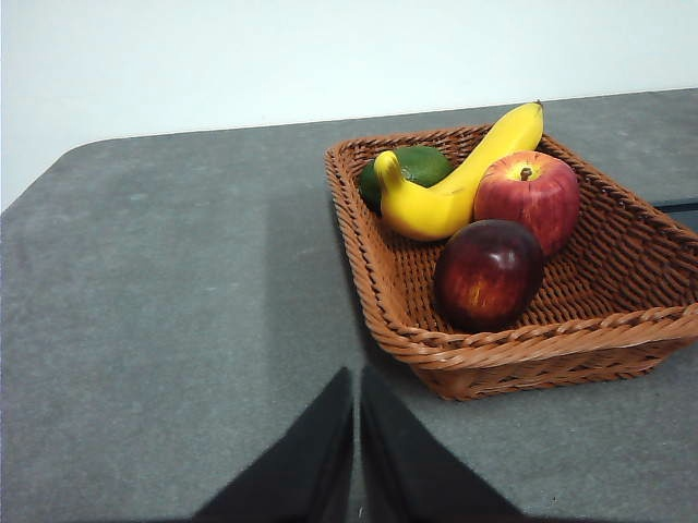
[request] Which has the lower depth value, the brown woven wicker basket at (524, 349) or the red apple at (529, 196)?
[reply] The brown woven wicker basket, by the look of it.
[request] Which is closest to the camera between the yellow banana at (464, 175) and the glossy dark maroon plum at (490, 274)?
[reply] Looks like the glossy dark maroon plum.
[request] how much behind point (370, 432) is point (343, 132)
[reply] Looks like 22.0 in.
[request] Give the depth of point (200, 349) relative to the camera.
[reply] Estimated at 12.2 in.
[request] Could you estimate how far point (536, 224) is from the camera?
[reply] It's about 12.6 in away.
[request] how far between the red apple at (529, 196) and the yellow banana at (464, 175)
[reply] I get 2.9 in.
